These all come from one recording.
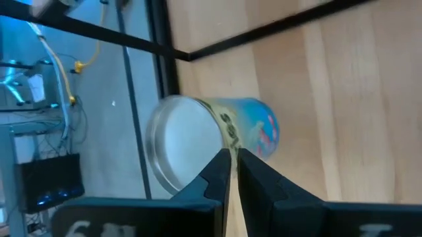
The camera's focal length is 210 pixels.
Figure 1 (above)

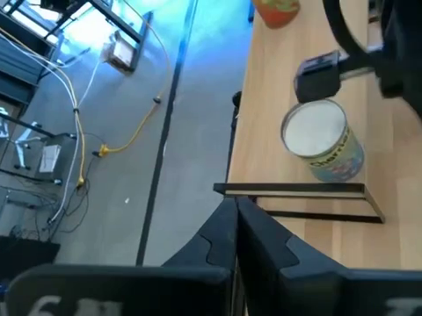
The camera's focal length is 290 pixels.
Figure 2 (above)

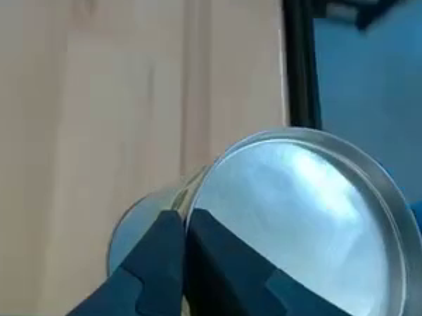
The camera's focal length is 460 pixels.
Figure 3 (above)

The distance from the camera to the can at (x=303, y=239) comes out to 13.3 cm.
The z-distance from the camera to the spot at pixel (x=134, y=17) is 37.6 cm.
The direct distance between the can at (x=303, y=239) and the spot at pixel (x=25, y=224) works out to 22.5 cm.
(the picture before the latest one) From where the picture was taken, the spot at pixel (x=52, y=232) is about 259.7 cm away.
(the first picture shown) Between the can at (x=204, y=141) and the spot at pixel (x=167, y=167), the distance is 3.1 cm.
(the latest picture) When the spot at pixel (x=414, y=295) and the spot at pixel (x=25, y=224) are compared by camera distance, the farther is the spot at pixel (x=25, y=224).
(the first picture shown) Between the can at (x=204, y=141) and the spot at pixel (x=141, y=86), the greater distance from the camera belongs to the spot at pixel (x=141, y=86).
